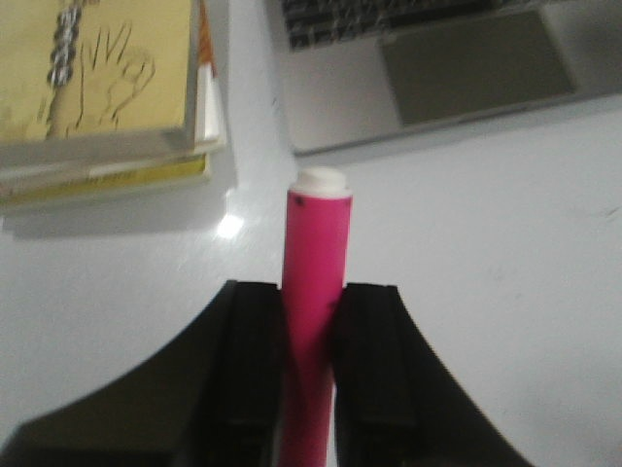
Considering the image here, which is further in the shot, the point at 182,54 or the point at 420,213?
the point at 420,213

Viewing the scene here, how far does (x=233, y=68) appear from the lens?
39.9 centimetres

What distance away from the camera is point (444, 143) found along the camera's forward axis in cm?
36.1

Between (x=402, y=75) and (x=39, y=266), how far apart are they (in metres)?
0.300

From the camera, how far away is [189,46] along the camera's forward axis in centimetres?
31.8

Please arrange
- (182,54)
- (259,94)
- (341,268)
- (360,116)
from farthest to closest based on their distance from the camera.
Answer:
(259,94) > (360,116) > (182,54) > (341,268)

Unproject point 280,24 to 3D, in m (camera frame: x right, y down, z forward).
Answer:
(-0.026, -0.157, 0.402)

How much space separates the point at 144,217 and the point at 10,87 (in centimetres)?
11.9

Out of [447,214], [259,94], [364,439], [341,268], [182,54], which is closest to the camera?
[364,439]

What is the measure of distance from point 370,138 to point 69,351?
249mm

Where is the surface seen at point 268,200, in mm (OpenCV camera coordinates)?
(-31, -8, 346)

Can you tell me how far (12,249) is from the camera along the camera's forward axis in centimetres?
33.5

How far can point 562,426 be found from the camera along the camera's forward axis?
0.912 feet

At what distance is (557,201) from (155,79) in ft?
0.938

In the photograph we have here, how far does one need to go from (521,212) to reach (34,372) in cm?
33.7

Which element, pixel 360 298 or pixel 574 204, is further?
pixel 574 204

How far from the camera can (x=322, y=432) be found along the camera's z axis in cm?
12.0

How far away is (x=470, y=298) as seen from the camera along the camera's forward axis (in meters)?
0.311

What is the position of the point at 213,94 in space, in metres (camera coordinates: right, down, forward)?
(-0.071, -0.084, 0.344)

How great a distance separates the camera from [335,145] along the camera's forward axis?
1.163 ft

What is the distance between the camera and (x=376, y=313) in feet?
0.336

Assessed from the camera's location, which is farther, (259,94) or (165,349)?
(259,94)

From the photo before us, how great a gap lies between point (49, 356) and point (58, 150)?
0.131 meters
